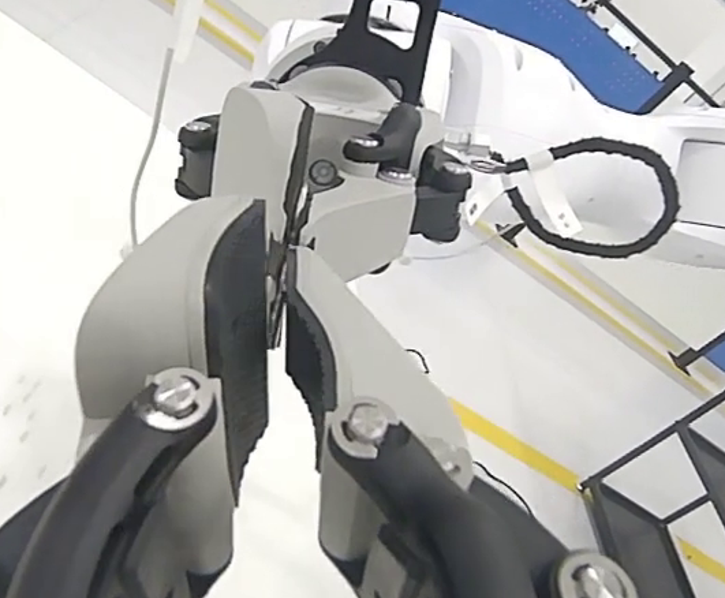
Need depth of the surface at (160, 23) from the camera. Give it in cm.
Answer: 256.7
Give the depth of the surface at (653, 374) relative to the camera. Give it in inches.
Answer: 147.4
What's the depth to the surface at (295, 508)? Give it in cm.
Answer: 46.7
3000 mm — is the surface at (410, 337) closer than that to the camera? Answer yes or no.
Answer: Yes.
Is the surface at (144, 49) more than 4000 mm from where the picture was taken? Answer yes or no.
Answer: No.
